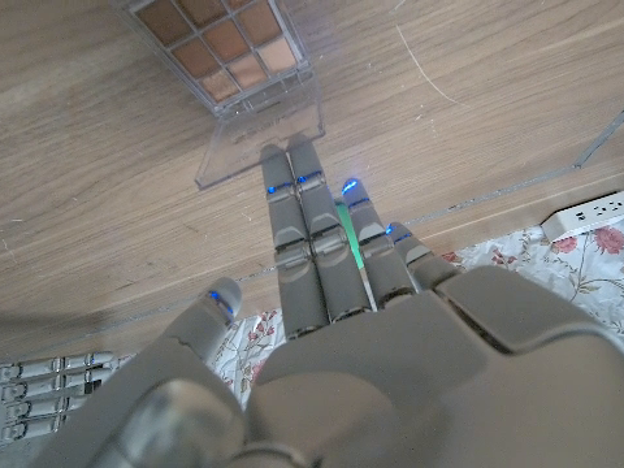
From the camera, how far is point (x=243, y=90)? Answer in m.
0.183

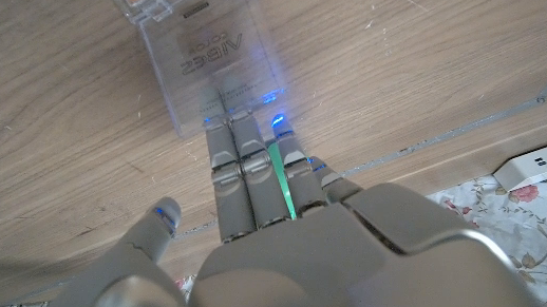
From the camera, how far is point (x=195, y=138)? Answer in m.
0.235

